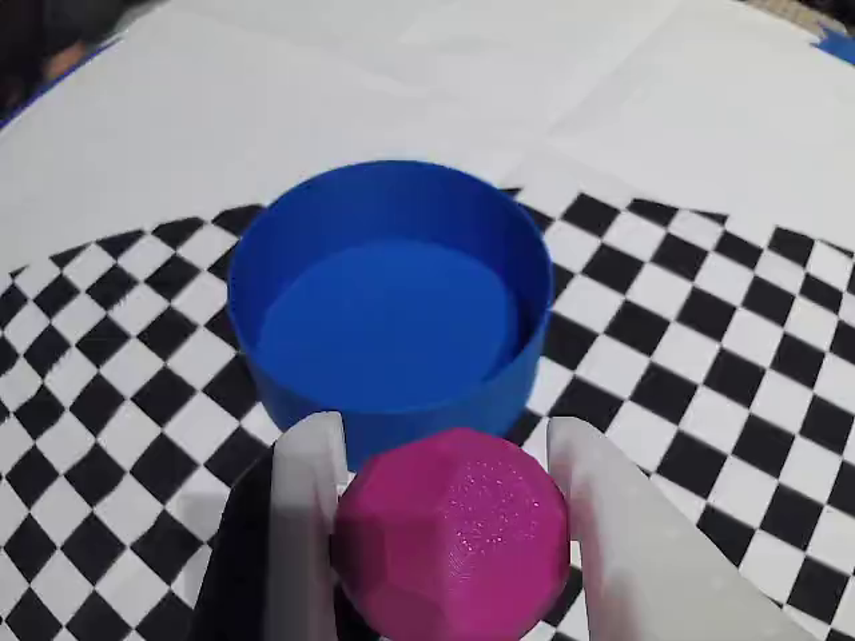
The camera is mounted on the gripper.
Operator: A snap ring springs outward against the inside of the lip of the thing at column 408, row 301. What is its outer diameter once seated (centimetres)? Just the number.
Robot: 9.9
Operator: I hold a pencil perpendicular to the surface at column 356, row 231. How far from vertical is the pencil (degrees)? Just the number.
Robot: 87
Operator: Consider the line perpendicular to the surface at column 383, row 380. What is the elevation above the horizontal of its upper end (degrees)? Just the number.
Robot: 88
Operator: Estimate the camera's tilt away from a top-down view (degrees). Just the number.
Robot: 38
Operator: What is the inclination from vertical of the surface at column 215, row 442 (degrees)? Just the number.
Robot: 89
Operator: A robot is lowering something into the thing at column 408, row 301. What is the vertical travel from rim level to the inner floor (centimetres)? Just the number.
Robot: 3.9
